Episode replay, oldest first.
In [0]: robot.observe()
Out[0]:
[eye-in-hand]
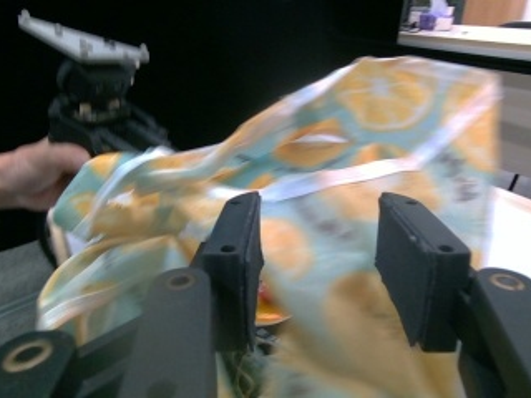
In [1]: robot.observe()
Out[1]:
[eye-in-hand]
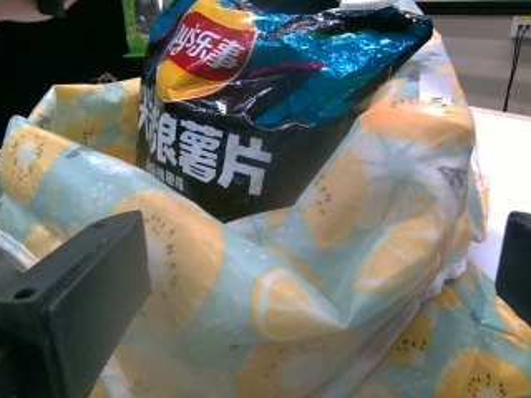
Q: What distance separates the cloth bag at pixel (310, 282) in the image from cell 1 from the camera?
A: 9.0 centimeters
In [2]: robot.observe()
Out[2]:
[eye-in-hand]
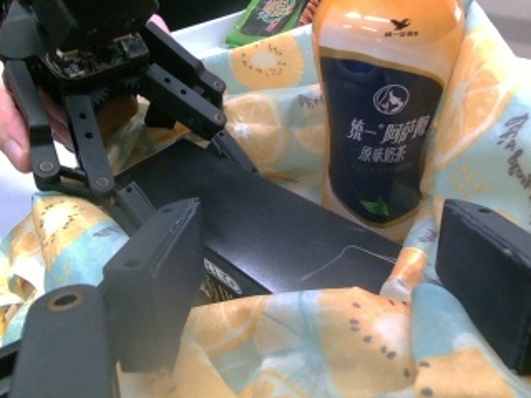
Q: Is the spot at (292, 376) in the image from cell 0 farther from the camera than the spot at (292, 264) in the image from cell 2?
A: nope
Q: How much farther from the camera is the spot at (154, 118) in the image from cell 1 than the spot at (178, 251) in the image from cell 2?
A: 9.1 centimeters
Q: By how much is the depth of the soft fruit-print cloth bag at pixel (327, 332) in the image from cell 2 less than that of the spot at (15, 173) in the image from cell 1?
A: 6.5 centimeters
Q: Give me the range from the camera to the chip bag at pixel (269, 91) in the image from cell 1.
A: 14.4 centimeters
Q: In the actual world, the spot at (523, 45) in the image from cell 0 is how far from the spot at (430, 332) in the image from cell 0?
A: 145.6 centimeters
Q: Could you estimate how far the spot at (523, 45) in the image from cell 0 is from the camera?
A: 114.3 centimeters
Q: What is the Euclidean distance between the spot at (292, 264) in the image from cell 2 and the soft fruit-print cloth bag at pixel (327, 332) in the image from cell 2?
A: 6.1 centimeters
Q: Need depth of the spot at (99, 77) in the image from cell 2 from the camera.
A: 17.5 centimeters
